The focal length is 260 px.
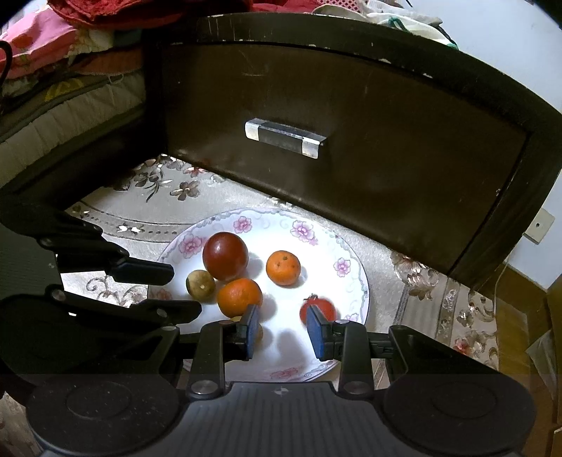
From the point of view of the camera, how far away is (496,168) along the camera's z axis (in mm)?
164

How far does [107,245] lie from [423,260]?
11.74 inches

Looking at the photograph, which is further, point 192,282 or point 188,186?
point 188,186

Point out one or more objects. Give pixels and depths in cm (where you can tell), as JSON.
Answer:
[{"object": "small red tomato", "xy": [322, 305]}, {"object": "white flowered plate", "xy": [355, 281], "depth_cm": 21.6}, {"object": "big dark red tomato", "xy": [225, 256], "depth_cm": 21.5}]

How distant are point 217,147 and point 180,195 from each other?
3.24 inches

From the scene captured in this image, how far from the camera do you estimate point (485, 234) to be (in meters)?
0.204

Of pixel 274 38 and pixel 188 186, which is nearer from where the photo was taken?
pixel 274 38

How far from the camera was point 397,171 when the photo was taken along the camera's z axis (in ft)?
0.743

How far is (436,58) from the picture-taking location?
0.458ft

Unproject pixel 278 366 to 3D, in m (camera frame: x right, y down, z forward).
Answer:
(-0.004, 0.086, 0.176)

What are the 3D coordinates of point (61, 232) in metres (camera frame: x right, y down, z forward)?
(-0.133, -0.009, 0.114)

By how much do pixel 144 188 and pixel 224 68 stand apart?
7.96 inches

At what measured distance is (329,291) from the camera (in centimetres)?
22.9

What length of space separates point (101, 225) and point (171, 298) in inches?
6.76

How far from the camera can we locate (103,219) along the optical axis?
0.929 feet

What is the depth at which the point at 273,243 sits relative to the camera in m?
0.266

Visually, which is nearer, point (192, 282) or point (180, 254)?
point (192, 282)

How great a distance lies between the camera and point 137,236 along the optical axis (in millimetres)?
271
